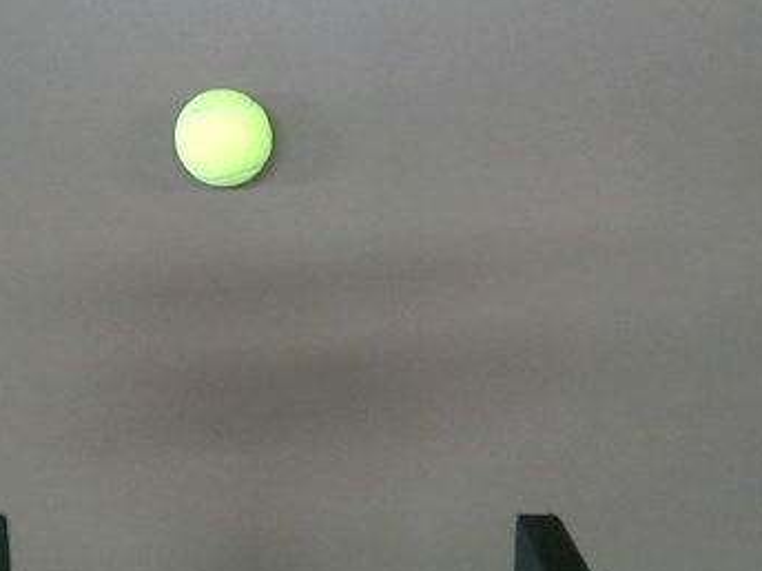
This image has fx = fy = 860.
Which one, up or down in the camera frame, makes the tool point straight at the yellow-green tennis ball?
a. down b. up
b.
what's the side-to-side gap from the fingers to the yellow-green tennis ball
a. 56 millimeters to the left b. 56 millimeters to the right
a.
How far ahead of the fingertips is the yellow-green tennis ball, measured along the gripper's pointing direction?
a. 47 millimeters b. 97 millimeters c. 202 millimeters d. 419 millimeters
d.
